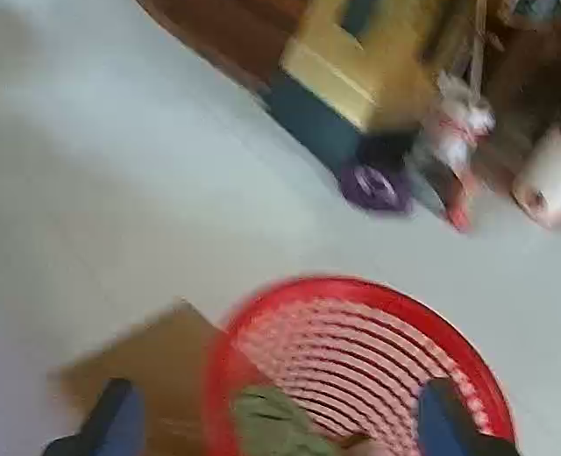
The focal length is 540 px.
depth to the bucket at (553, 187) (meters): 2.299
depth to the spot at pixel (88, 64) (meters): 2.127
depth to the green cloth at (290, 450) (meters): 0.342
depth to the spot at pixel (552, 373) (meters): 1.616
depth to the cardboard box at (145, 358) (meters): 0.486
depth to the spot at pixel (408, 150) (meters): 2.211
